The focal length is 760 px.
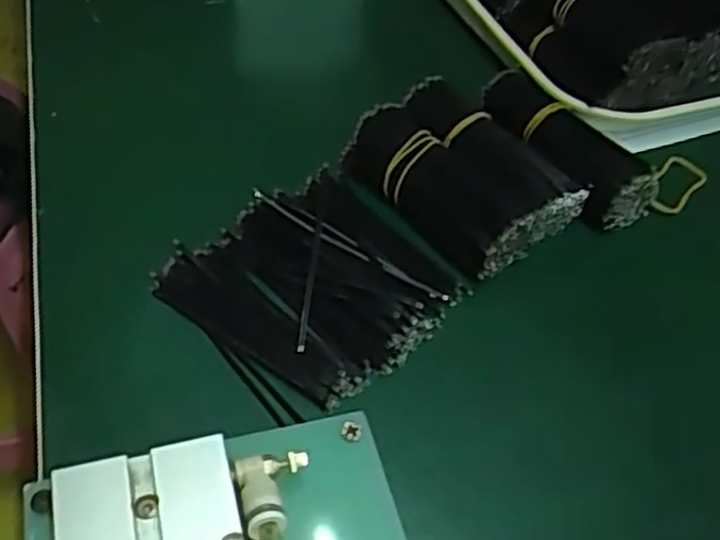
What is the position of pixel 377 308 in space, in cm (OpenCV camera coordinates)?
(0.7, 1.7, 32.3)

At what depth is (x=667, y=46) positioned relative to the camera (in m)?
0.407

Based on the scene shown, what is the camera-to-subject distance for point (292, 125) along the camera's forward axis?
64.3cm

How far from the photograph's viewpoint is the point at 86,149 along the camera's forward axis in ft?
2.311

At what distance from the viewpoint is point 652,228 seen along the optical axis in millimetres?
391

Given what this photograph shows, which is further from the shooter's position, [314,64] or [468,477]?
[314,64]

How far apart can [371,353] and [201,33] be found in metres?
0.335

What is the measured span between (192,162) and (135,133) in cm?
5.6

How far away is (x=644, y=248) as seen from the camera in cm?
38.1

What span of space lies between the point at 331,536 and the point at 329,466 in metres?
0.024

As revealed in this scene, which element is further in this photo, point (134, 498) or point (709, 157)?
point (709, 157)

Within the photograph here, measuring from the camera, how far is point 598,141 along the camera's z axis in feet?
1.279

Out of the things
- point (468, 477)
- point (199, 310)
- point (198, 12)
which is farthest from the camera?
point (198, 12)

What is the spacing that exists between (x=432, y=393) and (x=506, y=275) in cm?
7.7

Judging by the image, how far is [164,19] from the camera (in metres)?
0.547

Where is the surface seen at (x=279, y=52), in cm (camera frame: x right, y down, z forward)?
(-5.9, -15.9, 55.7)

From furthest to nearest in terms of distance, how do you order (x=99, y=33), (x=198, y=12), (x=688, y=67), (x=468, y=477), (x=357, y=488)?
(x=99, y=33)
(x=198, y=12)
(x=688, y=67)
(x=468, y=477)
(x=357, y=488)

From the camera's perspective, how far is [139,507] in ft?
0.780

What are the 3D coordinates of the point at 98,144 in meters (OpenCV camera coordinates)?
(-0.242, -0.116, 0.702)

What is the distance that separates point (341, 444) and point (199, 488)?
0.053 m

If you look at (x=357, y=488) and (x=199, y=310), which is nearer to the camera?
(x=357, y=488)

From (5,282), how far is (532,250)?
583 millimetres

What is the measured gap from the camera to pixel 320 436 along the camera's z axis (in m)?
0.273
